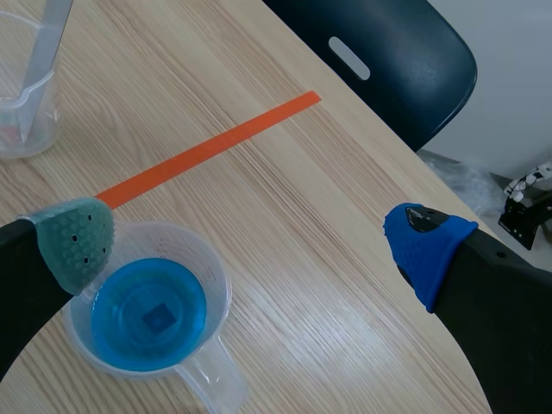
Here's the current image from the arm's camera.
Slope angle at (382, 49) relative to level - 74°
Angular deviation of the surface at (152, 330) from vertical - 82°
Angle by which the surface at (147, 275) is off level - 46°
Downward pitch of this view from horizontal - 57°
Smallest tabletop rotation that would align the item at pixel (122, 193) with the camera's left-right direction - 43°
